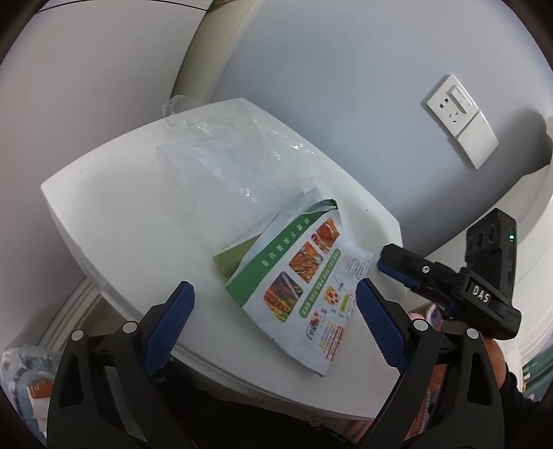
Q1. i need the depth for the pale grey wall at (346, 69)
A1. 24.9 cm.

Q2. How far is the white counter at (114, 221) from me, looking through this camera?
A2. 10.5 cm.

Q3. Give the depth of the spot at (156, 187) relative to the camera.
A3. 13.6 cm.

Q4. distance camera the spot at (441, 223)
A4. 36.9 cm.

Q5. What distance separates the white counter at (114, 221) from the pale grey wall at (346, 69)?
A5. 35.2 cm.

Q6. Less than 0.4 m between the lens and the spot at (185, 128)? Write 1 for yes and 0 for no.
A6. 1

